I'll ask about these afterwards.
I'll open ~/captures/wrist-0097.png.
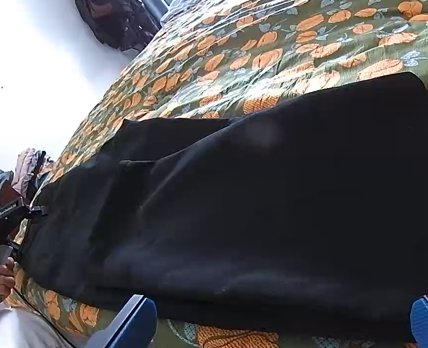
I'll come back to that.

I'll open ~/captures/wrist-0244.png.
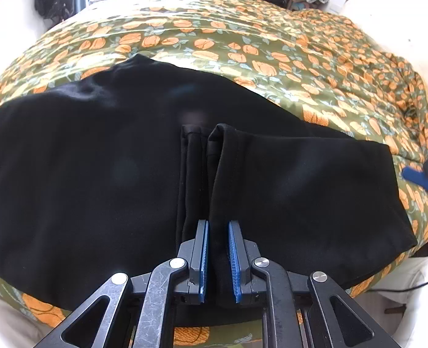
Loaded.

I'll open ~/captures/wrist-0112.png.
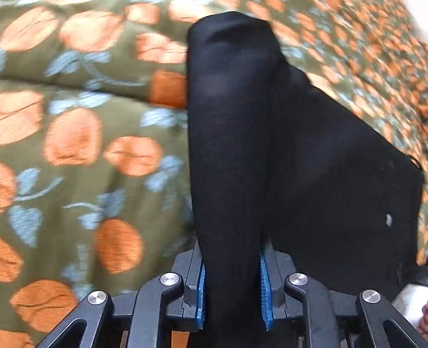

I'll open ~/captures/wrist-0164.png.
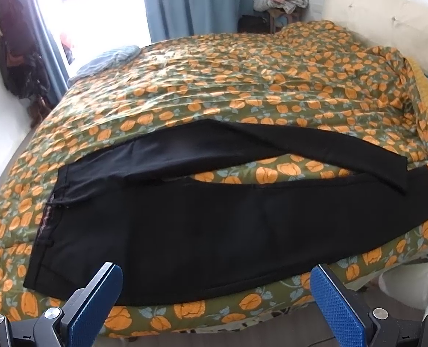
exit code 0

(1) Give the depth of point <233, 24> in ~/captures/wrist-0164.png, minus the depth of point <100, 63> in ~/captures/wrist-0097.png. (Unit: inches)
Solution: -17.9 inches
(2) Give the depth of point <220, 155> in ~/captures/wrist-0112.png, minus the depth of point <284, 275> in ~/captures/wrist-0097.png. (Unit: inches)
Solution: -2.0 inches
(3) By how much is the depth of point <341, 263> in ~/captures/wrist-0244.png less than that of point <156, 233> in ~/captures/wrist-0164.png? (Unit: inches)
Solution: 8.8 inches
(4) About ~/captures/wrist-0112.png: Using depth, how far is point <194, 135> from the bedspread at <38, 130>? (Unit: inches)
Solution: 3.7 inches
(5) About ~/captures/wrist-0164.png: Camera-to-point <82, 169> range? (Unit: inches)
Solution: 19.2 inches
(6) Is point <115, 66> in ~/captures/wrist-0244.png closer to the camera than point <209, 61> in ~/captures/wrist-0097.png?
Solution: Yep
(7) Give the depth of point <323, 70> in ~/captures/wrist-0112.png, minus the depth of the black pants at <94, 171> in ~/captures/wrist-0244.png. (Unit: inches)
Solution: 7.3 inches
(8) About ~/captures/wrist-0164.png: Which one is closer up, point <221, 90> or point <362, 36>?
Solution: Point <221, 90>
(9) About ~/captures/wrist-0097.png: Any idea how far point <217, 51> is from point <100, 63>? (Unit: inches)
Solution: 92.5 inches
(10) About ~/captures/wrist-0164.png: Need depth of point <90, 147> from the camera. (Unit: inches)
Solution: 21.9 inches
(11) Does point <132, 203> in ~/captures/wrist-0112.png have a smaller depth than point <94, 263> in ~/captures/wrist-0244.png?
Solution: Nope
